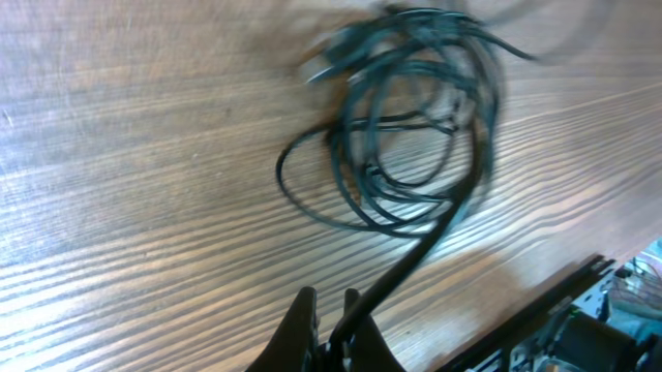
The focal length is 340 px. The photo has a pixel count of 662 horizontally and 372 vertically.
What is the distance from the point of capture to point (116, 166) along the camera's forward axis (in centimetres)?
15.2

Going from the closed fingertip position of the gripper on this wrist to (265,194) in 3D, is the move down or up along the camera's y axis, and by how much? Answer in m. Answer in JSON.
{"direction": "up", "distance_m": 0.029}

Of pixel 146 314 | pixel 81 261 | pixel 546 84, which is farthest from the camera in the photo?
pixel 546 84

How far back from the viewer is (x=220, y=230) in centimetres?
18.4

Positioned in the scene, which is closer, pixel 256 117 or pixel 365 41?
pixel 256 117

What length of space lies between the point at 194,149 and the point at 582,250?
1.602 feet

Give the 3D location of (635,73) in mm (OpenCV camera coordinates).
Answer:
(351, -131, 384)

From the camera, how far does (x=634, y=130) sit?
0.421 m

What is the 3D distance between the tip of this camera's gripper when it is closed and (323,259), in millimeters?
130

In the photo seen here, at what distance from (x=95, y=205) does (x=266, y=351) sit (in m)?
0.134

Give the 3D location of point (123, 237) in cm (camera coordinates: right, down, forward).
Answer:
(-10.0, 2.4, 16.0)

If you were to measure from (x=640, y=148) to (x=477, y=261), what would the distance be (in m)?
0.327

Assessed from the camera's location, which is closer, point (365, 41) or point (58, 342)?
point (58, 342)

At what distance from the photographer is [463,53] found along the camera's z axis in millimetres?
240

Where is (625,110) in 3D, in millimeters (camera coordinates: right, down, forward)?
(347, -91, 393)

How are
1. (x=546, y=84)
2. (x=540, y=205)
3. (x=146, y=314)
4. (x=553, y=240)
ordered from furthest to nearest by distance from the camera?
(x=553, y=240), (x=540, y=205), (x=546, y=84), (x=146, y=314)

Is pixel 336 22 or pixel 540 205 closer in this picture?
pixel 336 22

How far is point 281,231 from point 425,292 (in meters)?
0.155

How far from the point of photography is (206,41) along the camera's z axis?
157 millimetres

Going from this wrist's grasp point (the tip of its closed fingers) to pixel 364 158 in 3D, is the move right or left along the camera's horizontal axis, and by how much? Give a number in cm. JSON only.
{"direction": "right", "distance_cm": 2.2}

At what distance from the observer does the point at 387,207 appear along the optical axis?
0.241 metres

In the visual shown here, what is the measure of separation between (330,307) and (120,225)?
0.144 meters

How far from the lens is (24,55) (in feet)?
0.418

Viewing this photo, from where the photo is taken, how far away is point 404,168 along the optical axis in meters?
0.240

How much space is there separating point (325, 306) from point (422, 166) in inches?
4.84

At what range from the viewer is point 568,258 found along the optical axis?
418mm

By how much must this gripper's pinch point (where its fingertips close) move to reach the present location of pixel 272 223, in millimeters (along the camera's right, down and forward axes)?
(-34, -12, 104)
